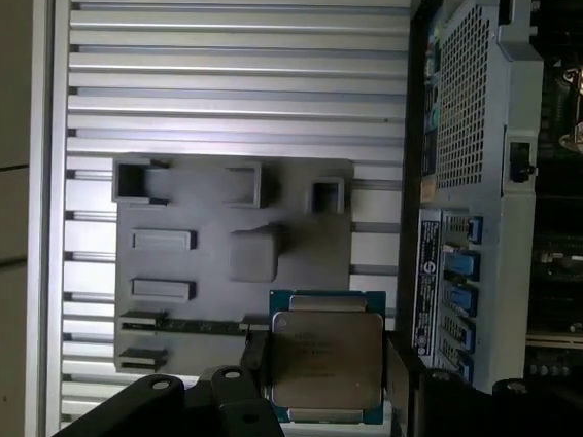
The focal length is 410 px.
Question: Which one is farther, camera-wise: the spot at (191, 371) or the spot at (297, 410)?
Answer: The spot at (191, 371).

Question: How far off is the spot at (40, 199) from whoever took this picture in millimeters?
Answer: Roughly 391 mm.

Question: Tell me the distance from the camera to the spot at (359, 333). Answer in millimeters.
Answer: Roughly 156 mm.

Question: Could you work out the distance between the spot at (307, 414) and the spot at (191, 371) in millimeters?
Answer: Roughly 257 mm.

Question: What's the distance from my viewpoint to the spot at (97, 420) in millimeters?
Answer: Roughly 85 mm.

Question: Estimate depth: the spot at (155, 235). Answer in millimeters.
Answer: Roughly 368 mm.

Question: How far away does the spot at (307, 414) sit from the point where this was shot in millimeters?
Answer: Roughly 156 mm.

